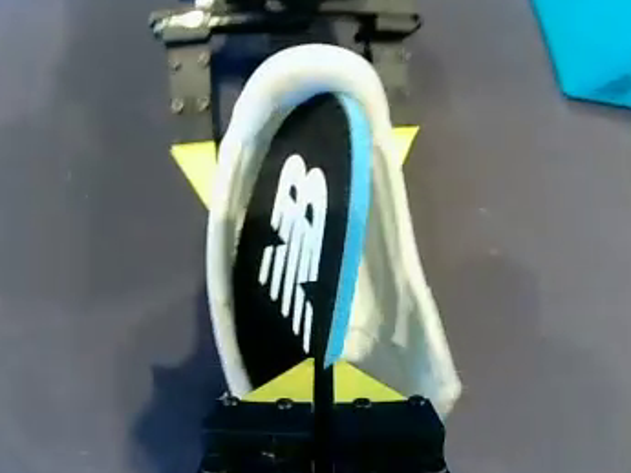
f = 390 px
Which sits further from the lens, pixel <83, 262> or pixel <545, 223>?

pixel <545, 223>

how far away is pixel <419, 50> from pixel <202, 26>
[centimetres] Number only.

15.4

When you look at this picture and think about how far things are from the camera, which would you say is nearer, pixel <202, 26> or pixel <534, 391>?

pixel <202, 26>

Does the gap between the lens and pixel <24, 269> exceed 10 centimeters? True or false?

true

